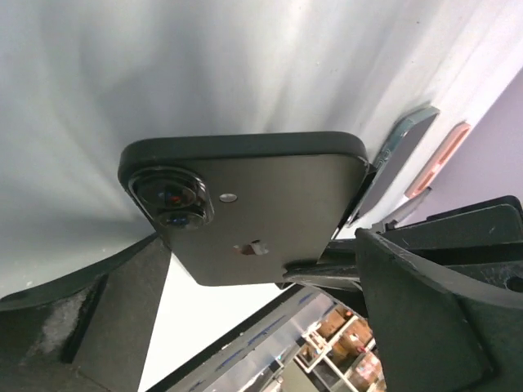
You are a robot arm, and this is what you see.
the phone at (x=243, y=206) from gripper fingertips (centimetres): 5
